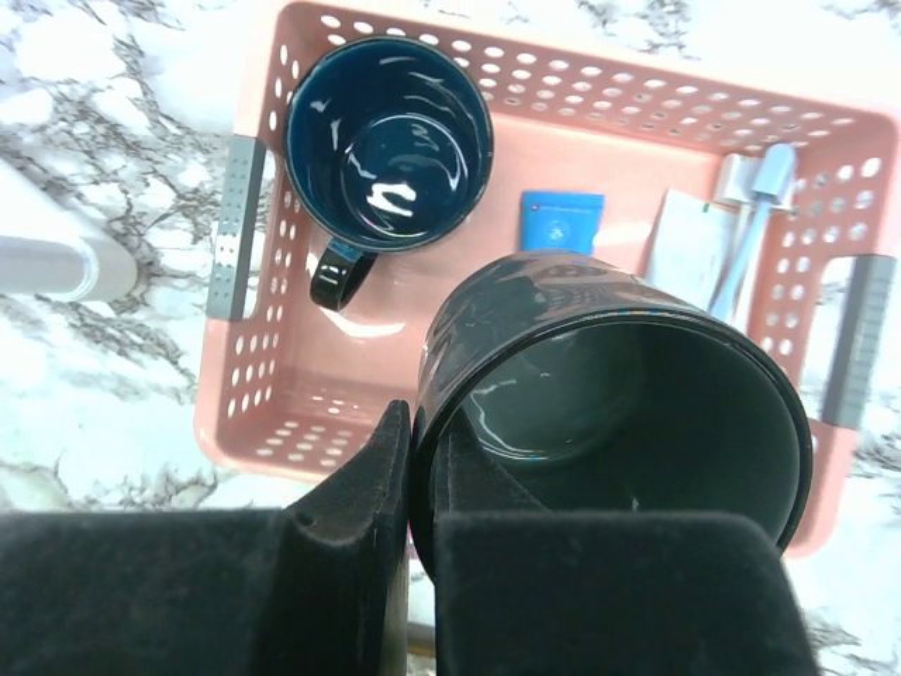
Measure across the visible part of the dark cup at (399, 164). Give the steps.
Real span ~ 8.6 cm
Endpoints: (293, 185), (492, 147)
Span in the image = sqrt((492 - 293)**2 + (185 - 147)**2) = 203 px
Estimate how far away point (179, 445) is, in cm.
32.6
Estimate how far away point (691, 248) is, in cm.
31.3
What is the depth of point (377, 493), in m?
0.085
